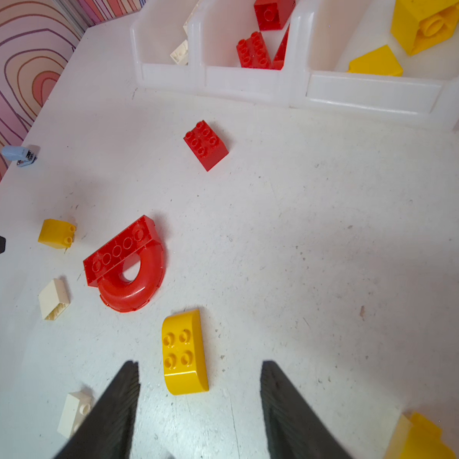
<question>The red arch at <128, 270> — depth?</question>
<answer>Approx. 30.8 cm</answer>
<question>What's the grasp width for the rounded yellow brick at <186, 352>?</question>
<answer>Approx. 3.7 cm</answer>
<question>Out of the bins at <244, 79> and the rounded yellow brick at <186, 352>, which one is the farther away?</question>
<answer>The bins</answer>
